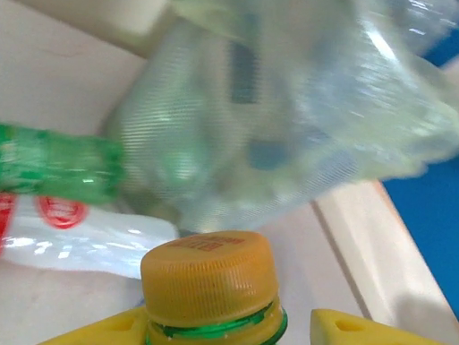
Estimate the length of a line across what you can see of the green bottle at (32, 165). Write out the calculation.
Actual span ≈ 4.8 cm
Endpoints: (29, 193), (36, 130)
Span in the image = √((36 − 29)² + (193 − 130)²) = 63 px
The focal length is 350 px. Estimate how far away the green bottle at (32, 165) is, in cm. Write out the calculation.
Distance from the camera = focal length × actual span ÷ span in the image = 350 × 4.8 ÷ 63 = 26.7 cm
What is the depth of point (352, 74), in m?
0.205
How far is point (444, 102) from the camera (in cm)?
21.5
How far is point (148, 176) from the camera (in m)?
0.318
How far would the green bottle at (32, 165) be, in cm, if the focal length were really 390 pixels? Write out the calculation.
Distance from the camera = focal length × actual span ÷ span in the image = 390 × 4.8 ÷ 63 = 29.7 cm
